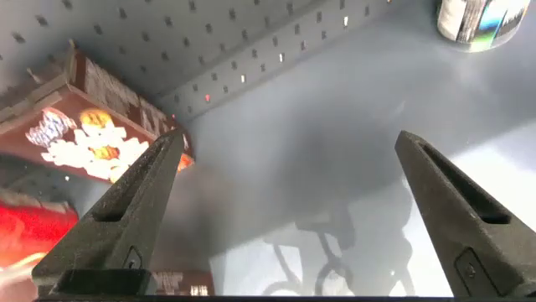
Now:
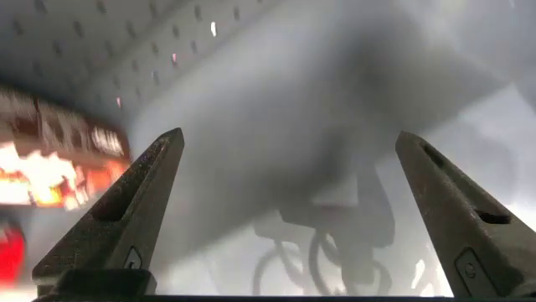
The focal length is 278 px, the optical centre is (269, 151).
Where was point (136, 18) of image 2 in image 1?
[229, 40]
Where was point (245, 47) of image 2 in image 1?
[306, 73]
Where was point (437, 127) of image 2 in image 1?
[468, 150]
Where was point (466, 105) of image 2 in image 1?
[491, 135]
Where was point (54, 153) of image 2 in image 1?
[147, 139]
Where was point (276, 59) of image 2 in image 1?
[334, 86]
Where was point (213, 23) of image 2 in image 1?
[280, 54]
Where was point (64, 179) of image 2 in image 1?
hidden
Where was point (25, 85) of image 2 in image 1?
[129, 82]
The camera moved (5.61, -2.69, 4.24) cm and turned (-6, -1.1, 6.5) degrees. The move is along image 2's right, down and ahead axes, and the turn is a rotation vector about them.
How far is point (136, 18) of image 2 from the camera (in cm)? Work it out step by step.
In image 1: (229, 40)
Lens distortion: small
Without the rotation = (229, 40) rotated by (6, 1.1, -6.5) degrees = (218, 10)
Parallax in x = 218 - 136 = 82 px
Pixels from centre = 218 - 269 = -51 px
Depth = (focal length · move right - pixels from centre · move ahead) / parallax = (278 · 5.61 - (-51) · 4.24) / 82 = (1559.58 - (-216.24)) / 82 = 1775.82 / 82 = 21.7 cm
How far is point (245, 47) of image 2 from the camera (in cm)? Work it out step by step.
In image 1: (306, 73)
Lens distortion: small
Without the rotation = (306, 73) rotated by (6, 1.1, -6.5) degrees = (302, 36)
Parallax in x = 302 - 245 = 57 px
Pixels from centre = 302 - 269 = 33 px
Depth = (focal length · move right - pixels from centre · move ahead) / parallax = (278 · 5.61 - 33 · 4.24) / 57 = (1559.58 - 139.92) / 57 = 1419.66 / 57 = 24.9 cm
